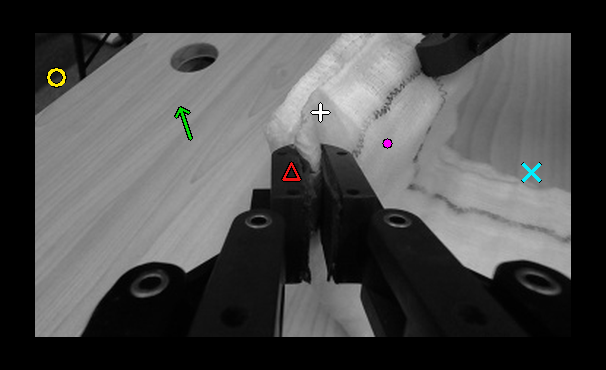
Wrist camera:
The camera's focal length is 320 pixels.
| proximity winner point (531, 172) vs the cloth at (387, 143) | the cloth at (387, 143) |
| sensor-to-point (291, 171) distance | 9.3 cm |
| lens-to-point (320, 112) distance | 11.7 cm |
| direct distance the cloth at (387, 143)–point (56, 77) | 175.4 cm |
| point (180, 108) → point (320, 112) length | 20.3 cm |
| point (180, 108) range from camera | 27.8 cm |
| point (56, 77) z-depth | 136.8 cm |
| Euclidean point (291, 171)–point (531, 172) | 21.2 cm |
